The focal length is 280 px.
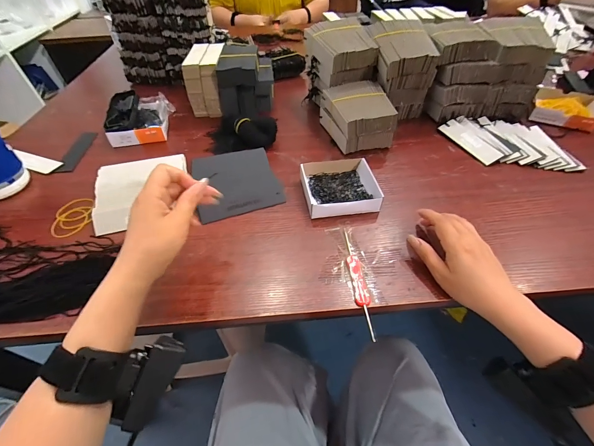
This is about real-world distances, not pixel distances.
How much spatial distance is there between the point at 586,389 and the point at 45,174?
0.74 metres

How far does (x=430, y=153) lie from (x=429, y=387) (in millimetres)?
406

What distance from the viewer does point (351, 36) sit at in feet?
1.76

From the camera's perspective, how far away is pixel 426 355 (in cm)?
92.9

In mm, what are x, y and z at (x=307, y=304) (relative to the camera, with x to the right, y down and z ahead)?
(11, 92, 315)

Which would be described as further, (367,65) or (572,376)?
(367,65)

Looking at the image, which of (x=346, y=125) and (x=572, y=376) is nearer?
(x=572, y=376)

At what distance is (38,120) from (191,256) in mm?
616

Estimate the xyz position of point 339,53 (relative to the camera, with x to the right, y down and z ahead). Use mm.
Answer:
(76, -301, 498)

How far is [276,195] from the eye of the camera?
429mm

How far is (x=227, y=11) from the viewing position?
1246 millimetres

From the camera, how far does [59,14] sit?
1.96m

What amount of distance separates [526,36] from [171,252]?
2.280 ft

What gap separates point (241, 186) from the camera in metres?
0.44

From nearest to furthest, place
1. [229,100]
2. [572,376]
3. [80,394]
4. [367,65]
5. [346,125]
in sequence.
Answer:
[80,394]
[572,376]
[346,125]
[367,65]
[229,100]

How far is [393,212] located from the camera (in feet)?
1.35

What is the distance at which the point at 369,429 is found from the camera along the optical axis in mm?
438

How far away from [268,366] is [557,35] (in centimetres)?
130.1

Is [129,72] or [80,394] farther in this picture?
[129,72]

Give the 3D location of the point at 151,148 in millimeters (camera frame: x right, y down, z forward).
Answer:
(-281, -145, 543)

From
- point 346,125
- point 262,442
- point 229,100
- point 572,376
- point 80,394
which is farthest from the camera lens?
point 229,100

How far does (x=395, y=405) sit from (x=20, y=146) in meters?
0.90

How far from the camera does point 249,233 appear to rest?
0.38 meters
